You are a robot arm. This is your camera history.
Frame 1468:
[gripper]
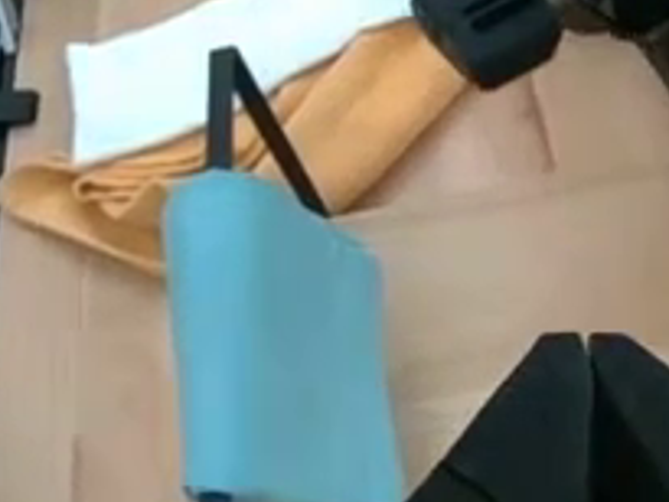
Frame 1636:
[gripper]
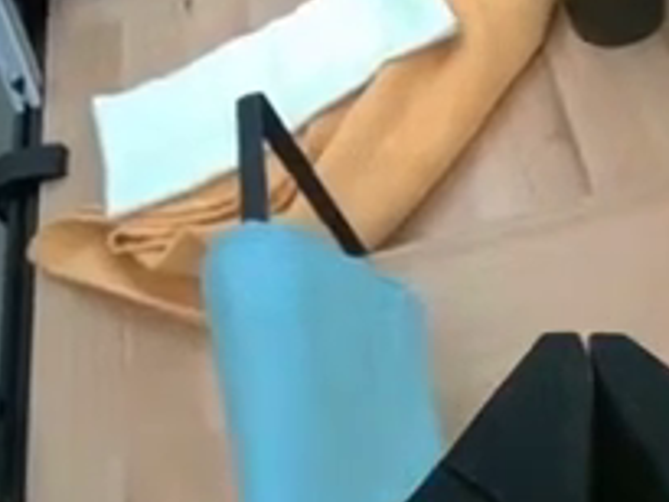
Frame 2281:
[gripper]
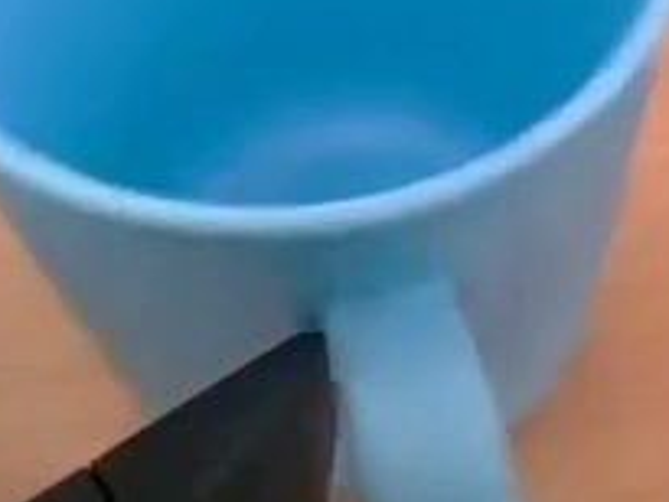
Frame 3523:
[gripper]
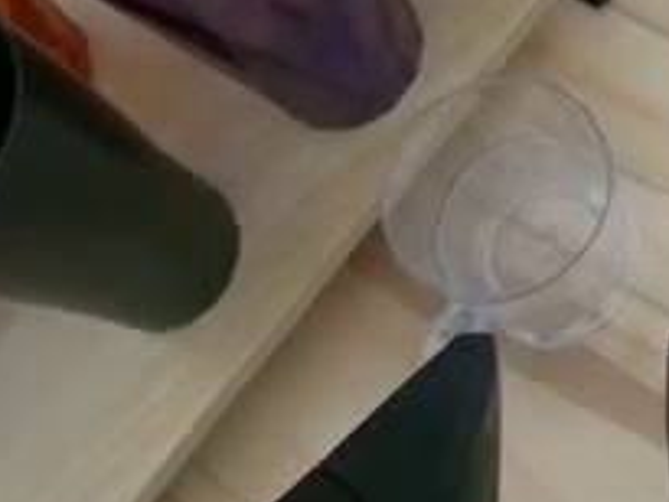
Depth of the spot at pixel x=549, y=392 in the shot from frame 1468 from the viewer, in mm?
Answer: 88
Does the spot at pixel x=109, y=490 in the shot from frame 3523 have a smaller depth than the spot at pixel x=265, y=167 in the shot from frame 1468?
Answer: yes
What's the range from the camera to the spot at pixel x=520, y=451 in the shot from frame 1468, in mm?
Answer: 76
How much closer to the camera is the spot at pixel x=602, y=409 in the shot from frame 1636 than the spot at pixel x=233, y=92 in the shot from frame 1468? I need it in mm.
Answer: 360
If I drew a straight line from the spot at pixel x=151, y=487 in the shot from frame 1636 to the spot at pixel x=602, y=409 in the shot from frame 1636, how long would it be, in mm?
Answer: 511
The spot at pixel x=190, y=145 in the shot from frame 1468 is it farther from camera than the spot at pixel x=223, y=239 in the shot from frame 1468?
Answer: yes
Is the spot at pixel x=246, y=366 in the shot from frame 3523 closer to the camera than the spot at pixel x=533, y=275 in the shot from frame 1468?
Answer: yes
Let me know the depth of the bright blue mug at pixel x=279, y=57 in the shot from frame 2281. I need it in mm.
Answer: 182
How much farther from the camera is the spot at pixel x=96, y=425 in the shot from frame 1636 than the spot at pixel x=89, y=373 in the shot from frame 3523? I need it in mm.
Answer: 191
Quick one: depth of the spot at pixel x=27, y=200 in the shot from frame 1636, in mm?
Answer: 705
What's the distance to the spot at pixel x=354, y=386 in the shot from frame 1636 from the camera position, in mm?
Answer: 381
